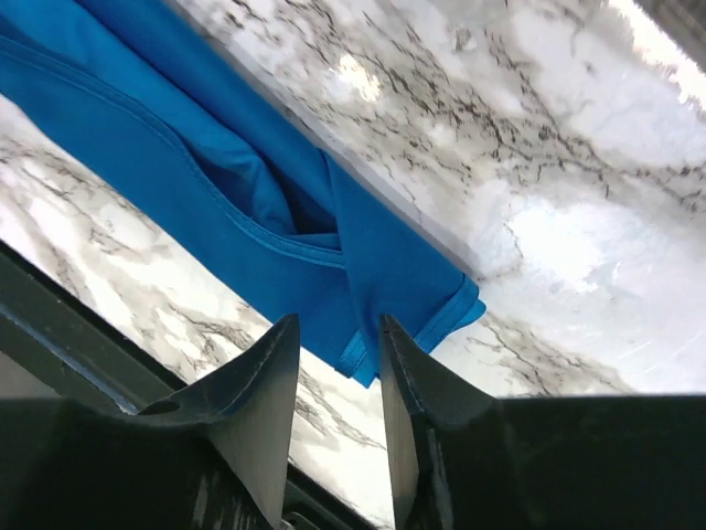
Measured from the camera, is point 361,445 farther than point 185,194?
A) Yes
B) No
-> A
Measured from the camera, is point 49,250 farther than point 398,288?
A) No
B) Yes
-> B
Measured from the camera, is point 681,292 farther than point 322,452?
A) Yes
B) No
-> B
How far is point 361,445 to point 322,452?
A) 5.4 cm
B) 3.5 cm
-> B
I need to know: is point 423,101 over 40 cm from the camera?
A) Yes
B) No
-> B
